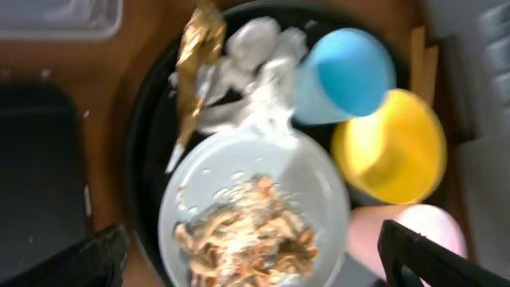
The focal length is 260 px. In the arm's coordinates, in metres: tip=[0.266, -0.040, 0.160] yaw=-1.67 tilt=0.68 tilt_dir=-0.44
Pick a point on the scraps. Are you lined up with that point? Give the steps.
Scraps: at (248, 234)
Going straight down, the gripper lands at: (210, 207)
Error right in the picture: about 0.036 m
Error up in the picture: about -0.025 m
Picture right, in the arm's axes = (cos(yaw), sin(yaw)) = (cos(-1.67), sin(-1.67)) = (-0.099, -0.995)
Picture up, in the arm's axes = (-sin(yaw), cos(yaw)) = (0.995, -0.099)
Move = error right * picture right + error up * picture up = 0.036 * (-0.099, -0.995) + (-0.025) * (0.995, -0.099) = (-0.028, -0.033) m
Goal = tip + move = (0.266, -0.040) + (-0.028, -0.033) = (0.238, -0.073) m
Distance to move = sqrt((-0.028)^2 + (-0.033)^2) = 0.043 m
Lined up (within 0.02 m)? 0.043 >= 0.02, so no
